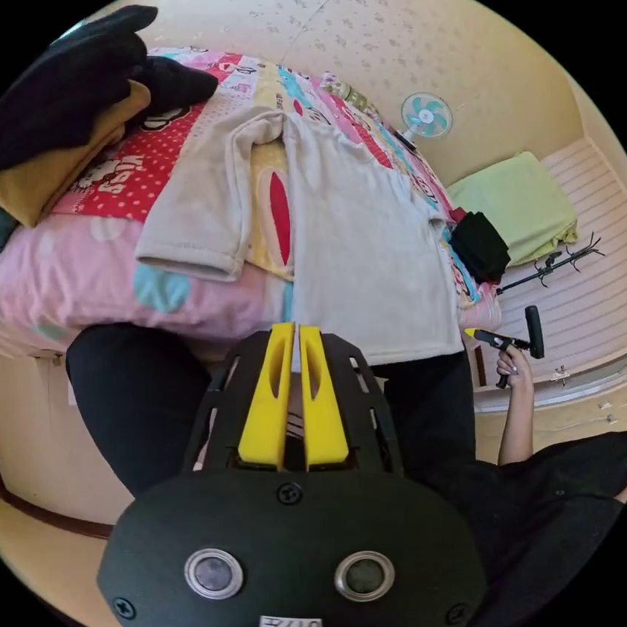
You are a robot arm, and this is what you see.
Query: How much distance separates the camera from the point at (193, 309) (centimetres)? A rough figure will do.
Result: 22 centimetres
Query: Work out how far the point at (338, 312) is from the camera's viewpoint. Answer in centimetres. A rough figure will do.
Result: 30 centimetres
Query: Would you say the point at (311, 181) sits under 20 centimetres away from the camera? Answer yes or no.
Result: no
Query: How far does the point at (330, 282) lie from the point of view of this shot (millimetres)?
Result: 305 millimetres
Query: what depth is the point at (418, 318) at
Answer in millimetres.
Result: 414 millimetres
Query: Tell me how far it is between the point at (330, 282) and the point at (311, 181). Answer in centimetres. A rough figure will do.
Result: 21 centimetres
